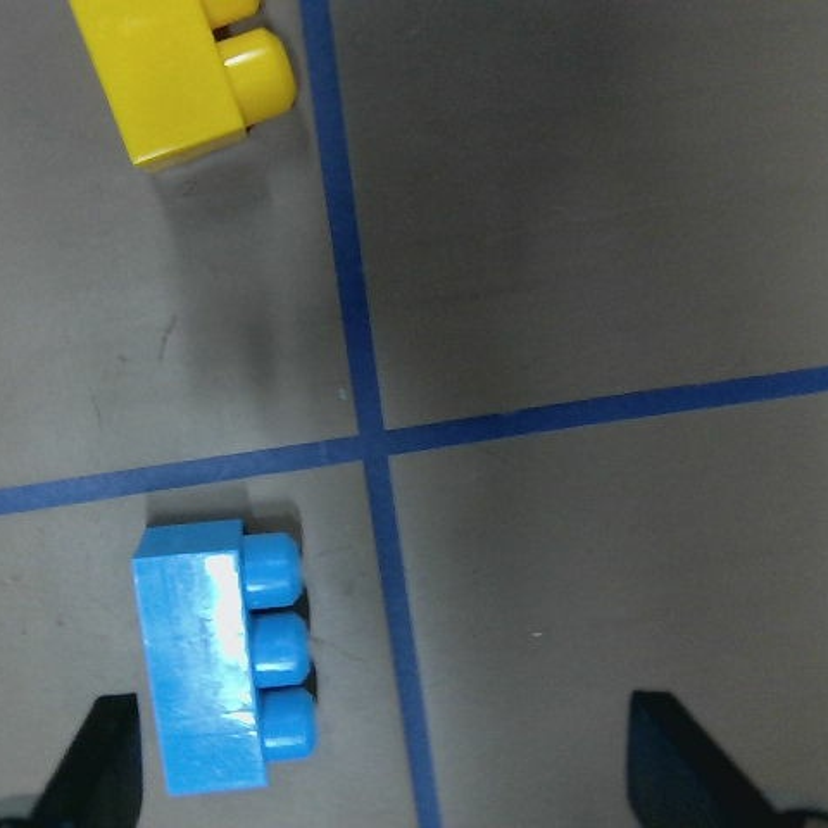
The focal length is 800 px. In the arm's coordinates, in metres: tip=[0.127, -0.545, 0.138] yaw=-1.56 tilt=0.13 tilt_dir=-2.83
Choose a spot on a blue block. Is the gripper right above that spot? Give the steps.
Blue block: at (226, 656)
Going straight down, the gripper lands at: (344, 487)
Offset right in the image ≈ -0.044 m
Offset up in the image ≈ -0.052 m
Image right, in the arm's axes = (cos(yaw), sin(yaw)) = (cos(-1.56), sin(-1.56)) = (0.011, -1.000)
Image up, in the arm's axes = (-sin(yaw), cos(yaw)) = (1.000, 0.011)
Move = offset right · image right + offset up · image up = -0.044 · (0.011, -1.000) + (-0.052) · (1.000, 0.011) = (-0.052, 0.043) m
Goal = tip + move = (0.127, -0.545) + (-0.052, 0.043) = (0.075, -0.502) m
Distance to move = √((-0.052)² + 0.043²) = 0.067 m
Lined up (within 0.02 m)? 0.067 ≥ 0.02, so no
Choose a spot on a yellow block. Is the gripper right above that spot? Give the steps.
Yellow block: at (188, 90)
Going straight down, the gripper lands at: (344, 487)
Offset right in the image ≈ -0.048 m
Offset up in the image ≈ 0.134 m
Image right, in the arm's axes = (cos(yaw), sin(yaw)) = (cos(-1.56), sin(-1.56)) = (0.011, -1.000)
Image up, in the arm's axes = (-sin(yaw), cos(yaw)) = (1.000, 0.011)
Move = offset right · image right + offset up · image up = -0.048 · (0.011, -1.000) + 0.134 · (1.000, 0.011) = (0.133, 0.049) m
Goal = tip + move = (0.127, -0.545) + (0.133, 0.049) = (0.260, -0.496) m
Distance to move = √(0.133² + 0.049²) = 0.142 m
Lined up (within 0.02 m)? 0.142 ≥ 0.02, so no
